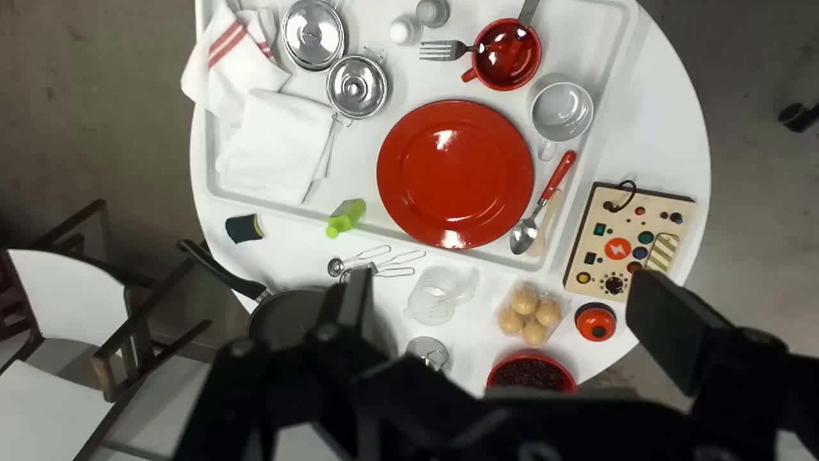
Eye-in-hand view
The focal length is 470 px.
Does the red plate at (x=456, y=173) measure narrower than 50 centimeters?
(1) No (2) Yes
2
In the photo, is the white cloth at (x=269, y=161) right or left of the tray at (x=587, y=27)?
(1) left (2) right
1
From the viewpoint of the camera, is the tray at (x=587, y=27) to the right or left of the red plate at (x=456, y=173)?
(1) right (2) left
1
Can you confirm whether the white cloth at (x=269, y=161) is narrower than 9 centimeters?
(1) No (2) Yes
1
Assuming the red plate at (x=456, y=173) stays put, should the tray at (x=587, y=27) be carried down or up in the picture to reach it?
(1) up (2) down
2
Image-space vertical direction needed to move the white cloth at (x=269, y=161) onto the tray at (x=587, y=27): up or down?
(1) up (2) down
1
